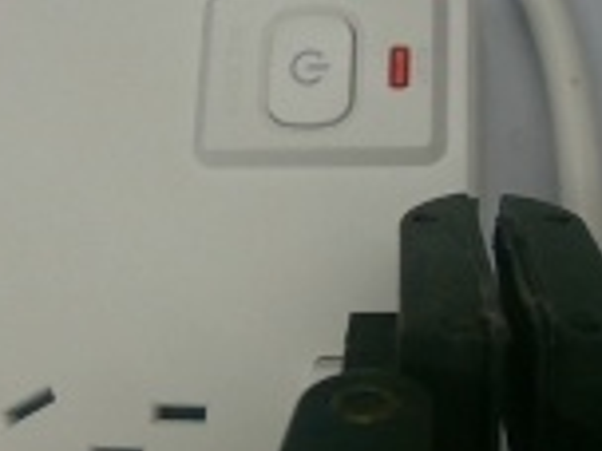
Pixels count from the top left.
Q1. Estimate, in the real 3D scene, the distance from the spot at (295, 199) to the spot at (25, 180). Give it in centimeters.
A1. approx. 4.4 centimeters

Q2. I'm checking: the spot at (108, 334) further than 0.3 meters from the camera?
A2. no

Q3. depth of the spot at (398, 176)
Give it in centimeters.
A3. approx. 12.7 centimeters

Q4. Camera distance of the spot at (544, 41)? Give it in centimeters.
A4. approx. 14.7 centimeters

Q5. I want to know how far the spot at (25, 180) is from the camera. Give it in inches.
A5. approx. 5.6 inches

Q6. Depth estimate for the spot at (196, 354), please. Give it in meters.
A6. approx. 0.128 meters

